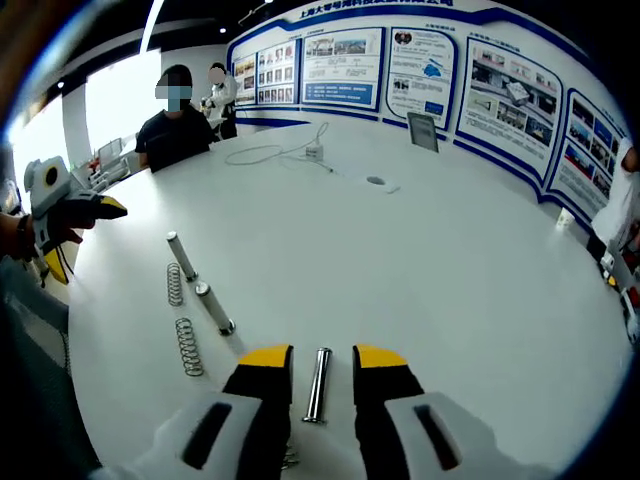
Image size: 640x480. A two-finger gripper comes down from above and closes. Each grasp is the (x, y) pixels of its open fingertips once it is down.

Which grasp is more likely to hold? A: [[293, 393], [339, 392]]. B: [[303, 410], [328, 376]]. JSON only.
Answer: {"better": "A", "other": "too_narrow"}

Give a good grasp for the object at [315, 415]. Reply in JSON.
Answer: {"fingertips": [[296, 382], [341, 388]]}

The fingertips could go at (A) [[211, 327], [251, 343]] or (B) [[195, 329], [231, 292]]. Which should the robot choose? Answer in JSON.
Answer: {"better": "B", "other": "finger_hits_object"}

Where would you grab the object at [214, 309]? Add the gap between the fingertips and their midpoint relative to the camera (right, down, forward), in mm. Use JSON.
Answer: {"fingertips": [[202, 323], [231, 304]], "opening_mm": 28, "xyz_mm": [-80, 50, 139]}

